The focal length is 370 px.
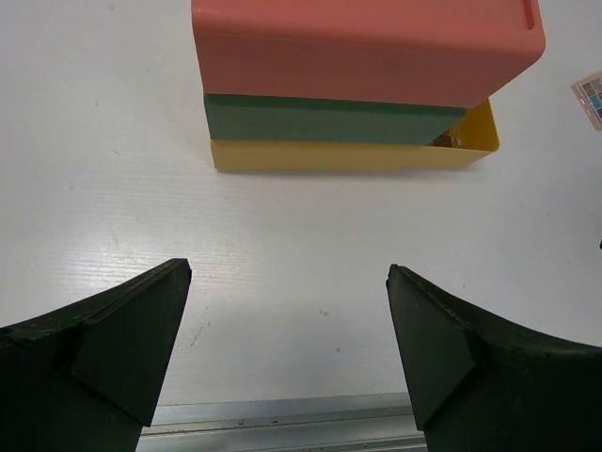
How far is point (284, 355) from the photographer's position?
0.366 m

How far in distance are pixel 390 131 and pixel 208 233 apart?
20.0 cm

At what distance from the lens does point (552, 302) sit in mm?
429

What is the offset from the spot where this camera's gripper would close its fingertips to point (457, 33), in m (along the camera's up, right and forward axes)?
(0.125, 0.092, 0.052)

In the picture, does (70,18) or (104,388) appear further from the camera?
(70,18)

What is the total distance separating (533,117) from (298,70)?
1.314ft

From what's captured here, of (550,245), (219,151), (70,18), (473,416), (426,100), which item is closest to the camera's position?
(473,416)

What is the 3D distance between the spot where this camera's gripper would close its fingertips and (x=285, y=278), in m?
0.233

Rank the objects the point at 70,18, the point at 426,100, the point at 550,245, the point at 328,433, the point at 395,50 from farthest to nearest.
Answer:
the point at 550,245, the point at 70,18, the point at 328,433, the point at 426,100, the point at 395,50

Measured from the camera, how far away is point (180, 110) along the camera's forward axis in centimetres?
39.2

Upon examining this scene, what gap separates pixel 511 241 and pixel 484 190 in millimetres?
67

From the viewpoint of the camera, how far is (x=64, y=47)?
1.255 feet

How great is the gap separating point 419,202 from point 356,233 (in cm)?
8.6

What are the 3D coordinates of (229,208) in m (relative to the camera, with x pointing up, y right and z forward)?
(0.022, -0.074, 0.382)

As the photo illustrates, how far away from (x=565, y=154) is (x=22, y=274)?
0.628m

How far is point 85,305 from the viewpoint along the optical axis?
94mm

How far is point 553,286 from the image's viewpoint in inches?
17.04

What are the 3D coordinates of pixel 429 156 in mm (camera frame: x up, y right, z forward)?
(74, 131, 377)

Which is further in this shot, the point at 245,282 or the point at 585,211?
the point at 585,211

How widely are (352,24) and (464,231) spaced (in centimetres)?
30.5

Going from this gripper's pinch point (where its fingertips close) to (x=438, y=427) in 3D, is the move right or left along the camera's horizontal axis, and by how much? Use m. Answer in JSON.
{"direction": "right", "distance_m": 0.041}

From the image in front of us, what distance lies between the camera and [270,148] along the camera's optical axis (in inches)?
12.84

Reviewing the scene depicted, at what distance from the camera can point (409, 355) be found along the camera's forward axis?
0.390 ft

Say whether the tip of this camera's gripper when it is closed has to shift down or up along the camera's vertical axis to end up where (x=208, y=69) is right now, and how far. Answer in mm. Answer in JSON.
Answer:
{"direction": "up", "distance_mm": 107}

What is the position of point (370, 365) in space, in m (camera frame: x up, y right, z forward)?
(-0.140, 0.071, 0.380)

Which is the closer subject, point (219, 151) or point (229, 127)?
point (229, 127)

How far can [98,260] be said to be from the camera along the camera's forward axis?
35.2 centimetres
